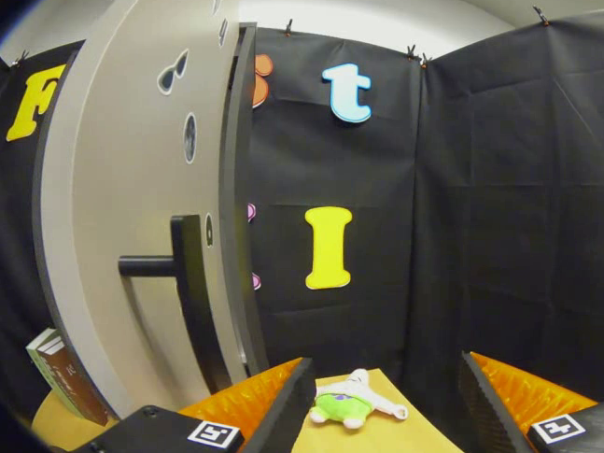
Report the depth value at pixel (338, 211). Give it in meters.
1.129 meters

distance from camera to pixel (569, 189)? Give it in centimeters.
54.7 centimeters

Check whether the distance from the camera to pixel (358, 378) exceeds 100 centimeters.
no

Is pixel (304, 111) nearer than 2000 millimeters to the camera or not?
yes

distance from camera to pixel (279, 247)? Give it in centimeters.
110.6 centimeters

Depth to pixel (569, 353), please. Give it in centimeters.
51.1 centimeters

